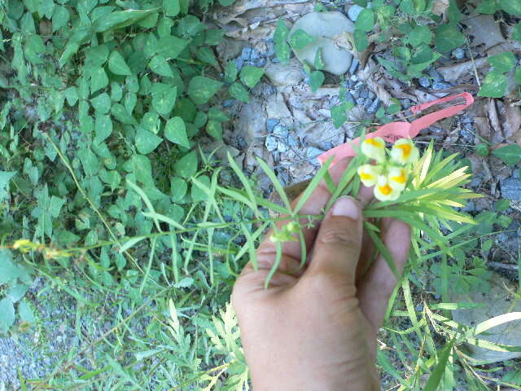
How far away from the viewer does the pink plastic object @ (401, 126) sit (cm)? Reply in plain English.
The camera is separated from the pink plastic object @ (401, 126) by 61.9 centimeters.
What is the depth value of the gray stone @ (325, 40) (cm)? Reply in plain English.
In camera coordinates, the gray stone @ (325, 40) has a depth of 68.3 centimeters.
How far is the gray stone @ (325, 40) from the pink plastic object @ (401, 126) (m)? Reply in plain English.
The gray stone @ (325, 40) and the pink plastic object @ (401, 126) are 0.127 meters apart.
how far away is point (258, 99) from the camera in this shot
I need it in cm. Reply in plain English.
Point (258, 99) has a depth from the camera of 72.4 centimeters.
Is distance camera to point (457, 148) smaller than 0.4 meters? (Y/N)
N
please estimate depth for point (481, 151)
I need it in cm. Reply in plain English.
The camera sees point (481, 151) at a depth of 64.5 centimeters.
